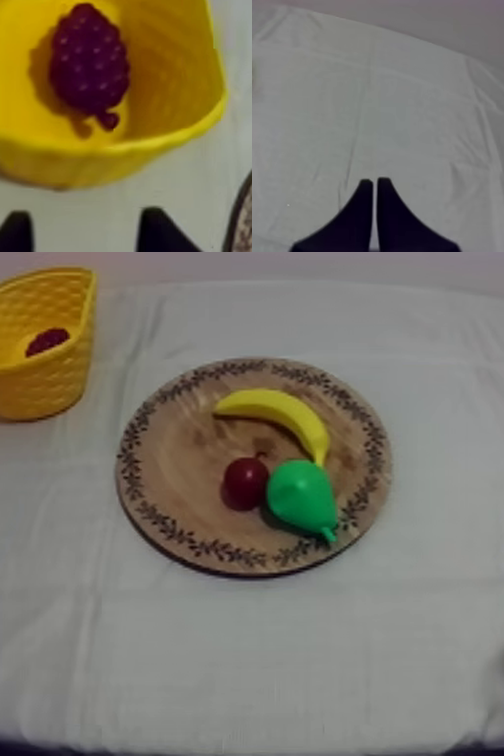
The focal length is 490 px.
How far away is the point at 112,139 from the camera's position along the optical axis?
0.423 metres

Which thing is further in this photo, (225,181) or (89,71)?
(225,181)

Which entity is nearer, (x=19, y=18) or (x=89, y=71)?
(x=89, y=71)

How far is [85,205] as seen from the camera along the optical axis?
1.275 ft

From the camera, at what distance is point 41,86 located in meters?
0.424

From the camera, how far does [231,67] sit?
1.636ft

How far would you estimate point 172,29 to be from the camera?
1.345 feet

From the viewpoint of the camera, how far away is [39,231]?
0.369 metres

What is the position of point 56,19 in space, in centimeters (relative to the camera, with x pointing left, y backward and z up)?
(6.6, -46.0, 10.4)

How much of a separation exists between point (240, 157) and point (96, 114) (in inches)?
5.67

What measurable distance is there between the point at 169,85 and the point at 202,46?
1.97 inches

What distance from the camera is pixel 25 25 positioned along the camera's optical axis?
448mm

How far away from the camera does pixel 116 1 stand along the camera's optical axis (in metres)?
0.474

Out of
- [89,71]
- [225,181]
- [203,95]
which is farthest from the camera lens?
[225,181]

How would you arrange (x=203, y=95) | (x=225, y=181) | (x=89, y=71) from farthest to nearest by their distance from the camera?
(x=225, y=181), (x=89, y=71), (x=203, y=95)

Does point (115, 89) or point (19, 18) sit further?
point (19, 18)

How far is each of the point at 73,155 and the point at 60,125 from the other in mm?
130

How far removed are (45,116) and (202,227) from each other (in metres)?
0.167

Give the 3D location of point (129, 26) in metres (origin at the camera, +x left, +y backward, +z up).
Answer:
(-0.004, -0.469, 0.097)

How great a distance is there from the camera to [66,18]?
418mm

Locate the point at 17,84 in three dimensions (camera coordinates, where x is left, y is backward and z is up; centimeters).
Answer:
(9.6, -41.9, 3.7)

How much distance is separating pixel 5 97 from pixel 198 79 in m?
0.167

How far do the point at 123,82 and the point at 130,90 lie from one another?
3.2 centimetres
